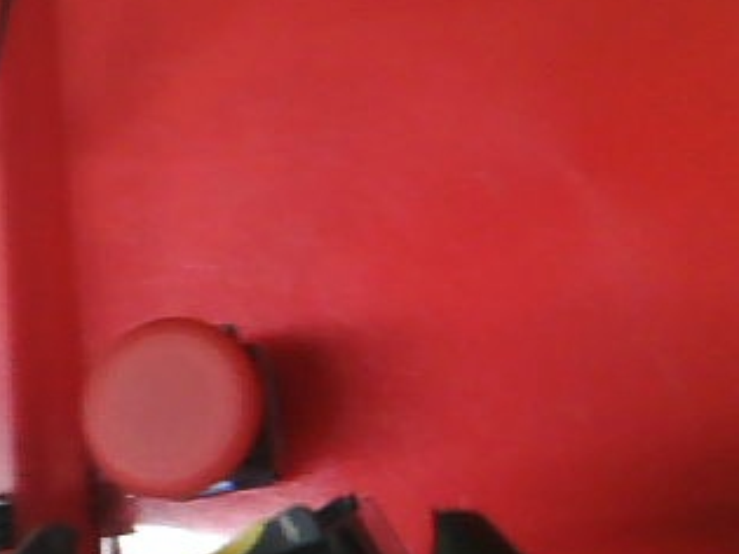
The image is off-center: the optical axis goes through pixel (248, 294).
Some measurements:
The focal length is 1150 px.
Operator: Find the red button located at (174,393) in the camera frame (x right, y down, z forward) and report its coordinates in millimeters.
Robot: [-16, 21, 245]
